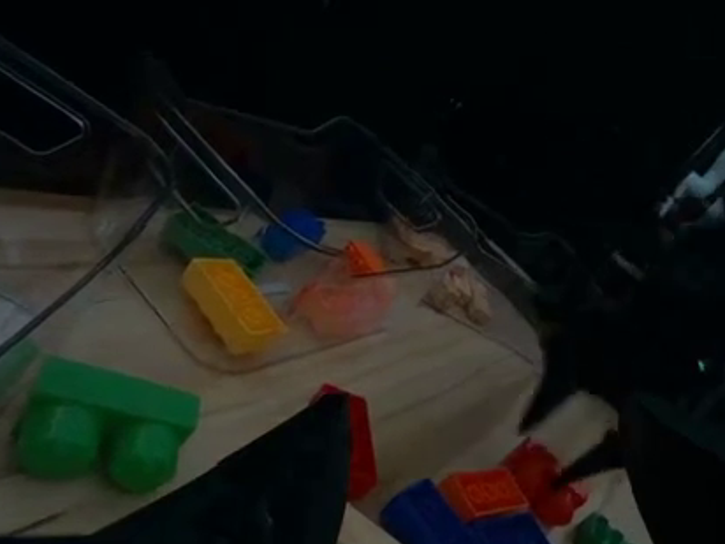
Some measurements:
Question: Does the gripper move toward the blue block at (421, 520) when it travels right?
Answer: no

Question: In terms of the image's left and right, which way does the orange block at (483, 493) go to reach the green brick at (194, 236)?
Answer: left

Question: To bring the orange block at (483, 493) over to the green brick at (194, 236), does the robot need to move it down or up in the image?
Answer: up

Question: Starting from the blue block at (421, 520), which way in the image do you go to reach the green brick at (194, 236): up or down?
Answer: up

